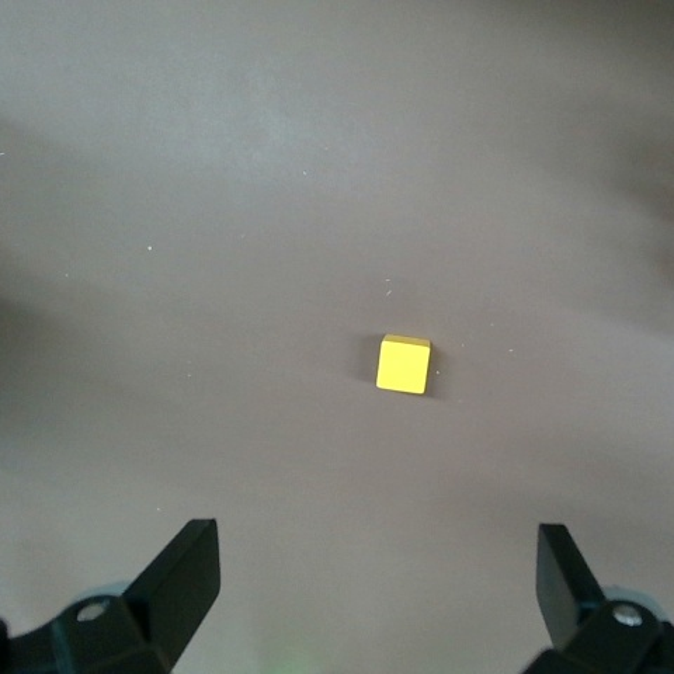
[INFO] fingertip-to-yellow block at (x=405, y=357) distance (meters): 0.391
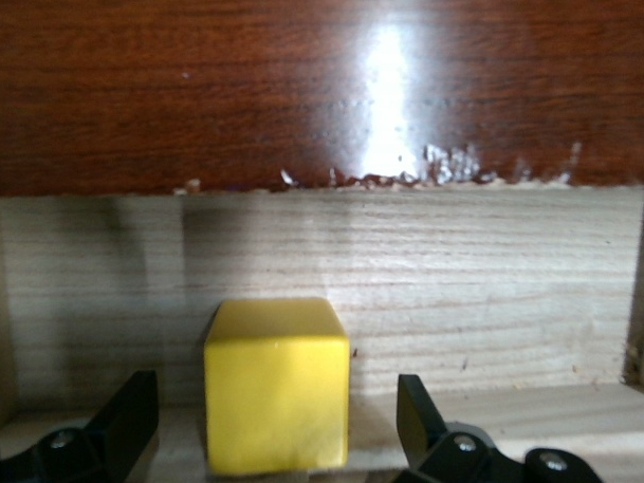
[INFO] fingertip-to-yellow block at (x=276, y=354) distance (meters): 0.032
